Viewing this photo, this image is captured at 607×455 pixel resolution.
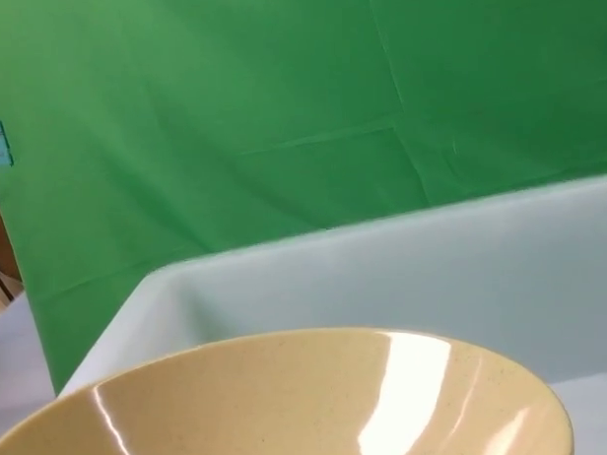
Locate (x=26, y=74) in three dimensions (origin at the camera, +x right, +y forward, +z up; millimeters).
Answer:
(-204, 688, 114)

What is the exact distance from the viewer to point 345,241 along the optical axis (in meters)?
0.648

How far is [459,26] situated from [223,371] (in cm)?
32.6

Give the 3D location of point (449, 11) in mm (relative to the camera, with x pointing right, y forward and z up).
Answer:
(106, 635, 157)

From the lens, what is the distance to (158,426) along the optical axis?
0.425 metres

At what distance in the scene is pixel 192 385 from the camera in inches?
17.35

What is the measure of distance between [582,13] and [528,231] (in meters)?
0.164

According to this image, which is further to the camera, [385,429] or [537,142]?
[537,142]

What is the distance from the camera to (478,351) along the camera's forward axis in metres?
0.393

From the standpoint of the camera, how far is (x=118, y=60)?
26.62 inches

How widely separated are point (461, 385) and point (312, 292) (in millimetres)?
274

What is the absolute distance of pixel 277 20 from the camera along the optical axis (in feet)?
2.143

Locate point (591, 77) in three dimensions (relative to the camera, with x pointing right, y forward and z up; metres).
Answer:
(0.211, 0.634, 0.111)

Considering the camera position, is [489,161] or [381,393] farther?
[489,161]

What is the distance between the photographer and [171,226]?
0.701 meters

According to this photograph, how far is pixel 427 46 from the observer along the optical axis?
0.643 m

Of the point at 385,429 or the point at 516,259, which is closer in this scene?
the point at 385,429

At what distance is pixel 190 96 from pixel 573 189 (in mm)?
290

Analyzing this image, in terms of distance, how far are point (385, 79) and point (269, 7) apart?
3.90 inches

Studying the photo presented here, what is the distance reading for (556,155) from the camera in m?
0.651

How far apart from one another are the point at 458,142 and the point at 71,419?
14.26 inches
